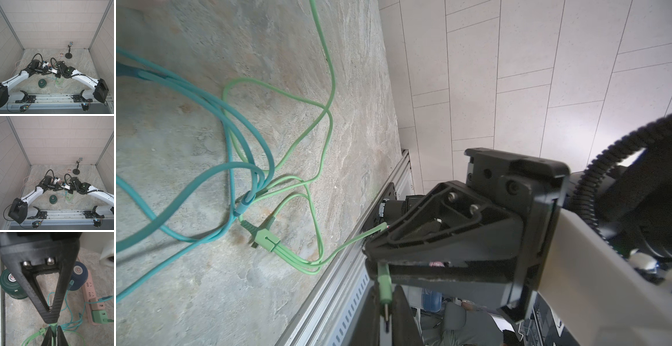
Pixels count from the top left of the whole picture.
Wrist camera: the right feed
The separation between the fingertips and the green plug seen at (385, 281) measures 0.01 m.
